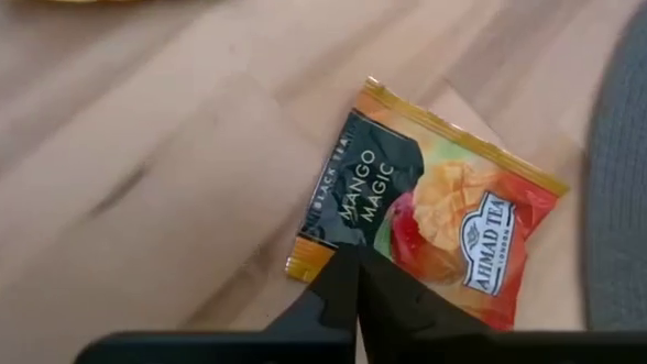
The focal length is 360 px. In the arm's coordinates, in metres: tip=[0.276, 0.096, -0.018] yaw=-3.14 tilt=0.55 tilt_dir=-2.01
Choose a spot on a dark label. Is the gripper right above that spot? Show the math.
Dark label: pixel (370, 182)
Where the gripper would land: (356, 263)
Error right in the image ≈ 0.001 m
Error up in the image ≈ 0.023 m
Image right, in the arm's axes = (cos(yaw), sin(yaw)) = (cos(-3.14), sin(-3.14)) = (-1.000, -0.002)
Image up, in the arm's axes = (-sin(yaw), cos(yaw)) = (0.002, -1.000)
Move = error right * image right + error up * image up = 0.001 * (-1.000, -0.002) + 0.023 * (0.002, -1.000) = (-0.001, -0.023) m
Goal = tip + move = (0.276, 0.096) + (-0.001, -0.023) = (0.275, 0.073) m
Length of the move = sqrt((-0.001)^2 + (-0.023)^2) = 0.023 m
Lined up (within 0.02 m)? 0.023 >= 0.02, so no
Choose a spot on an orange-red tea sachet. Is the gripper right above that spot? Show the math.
Orange-red tea sachet: pixel (442, 208)
Where the gripper would land: (356, 263)
Error right in the image ≈ 0.024 m
Error up in the image ≈ 0.017 m
Image right, in the arm's axes = (cos(yaw), sin(yaw)) = (cos(-3.14), sin(-3.14)) = (-1.000, -0.002)
Image up, in the arm's axes = (-sin(yaw), cos(yaw)) = (0.002, -1.000)
Move = error right * image right + error up * image up = 0.024 * (-1.000, -0.002) + 0.017 * (0.002, -1.000) = (-0.024, -0.017) m
Goal = tip + move = (0.276, 0.096) + (-0.024, -0.017) = (0.252, 0.079) m
Length of the move = sqrt((-0.024)^2 + (-0.017)^2) = 0.029 m
Lined up (within 0.02 m)? 0.029 >= 0.02, so no
